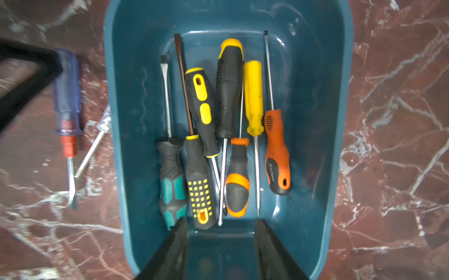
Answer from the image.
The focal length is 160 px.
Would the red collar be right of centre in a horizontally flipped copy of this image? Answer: yes
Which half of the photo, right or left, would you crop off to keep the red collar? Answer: right
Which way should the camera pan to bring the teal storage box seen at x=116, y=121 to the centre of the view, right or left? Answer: left
